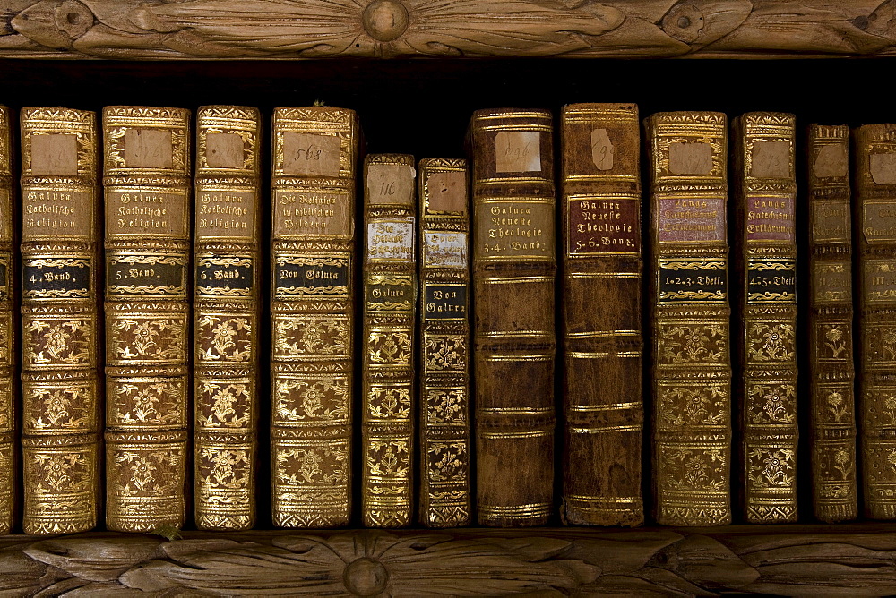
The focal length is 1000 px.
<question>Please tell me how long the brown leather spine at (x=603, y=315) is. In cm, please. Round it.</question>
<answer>20</answer>
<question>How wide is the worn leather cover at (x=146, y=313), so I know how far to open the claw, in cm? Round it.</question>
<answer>4</answer>
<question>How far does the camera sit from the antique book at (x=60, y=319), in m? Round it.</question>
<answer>0.47</answer>
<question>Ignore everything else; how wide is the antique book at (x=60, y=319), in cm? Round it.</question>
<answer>3</answer>
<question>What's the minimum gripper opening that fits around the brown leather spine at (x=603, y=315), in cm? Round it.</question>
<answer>4</answer>
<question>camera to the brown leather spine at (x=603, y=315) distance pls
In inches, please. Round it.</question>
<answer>19</answer>
